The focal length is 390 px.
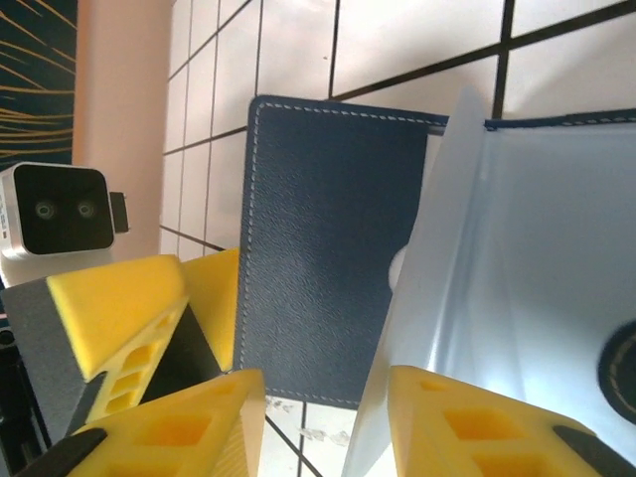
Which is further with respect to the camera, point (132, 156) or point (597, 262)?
point (132, 156)

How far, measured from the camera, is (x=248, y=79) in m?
0.303

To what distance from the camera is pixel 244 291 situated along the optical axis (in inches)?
5.13

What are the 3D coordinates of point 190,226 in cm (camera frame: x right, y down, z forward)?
(-13.9, -1.8, 42.8)

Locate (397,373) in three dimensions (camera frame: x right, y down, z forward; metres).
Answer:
(0.017, 0.028, 0.085)

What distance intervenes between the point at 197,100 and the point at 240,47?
4.73 inches

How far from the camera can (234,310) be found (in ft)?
0.566

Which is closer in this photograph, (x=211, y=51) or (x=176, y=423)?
(x=176, y=423)

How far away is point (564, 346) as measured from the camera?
0.342 ft

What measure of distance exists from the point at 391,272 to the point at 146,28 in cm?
61.6

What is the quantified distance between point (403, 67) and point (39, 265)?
0.182 m

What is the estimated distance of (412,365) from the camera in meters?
0.121

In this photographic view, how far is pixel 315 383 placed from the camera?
0.439 ft

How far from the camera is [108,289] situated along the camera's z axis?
11.8 cm

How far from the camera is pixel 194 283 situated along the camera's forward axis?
17.9cm

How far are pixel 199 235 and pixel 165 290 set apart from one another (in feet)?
0.949

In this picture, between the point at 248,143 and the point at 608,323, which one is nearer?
the point at 608,323
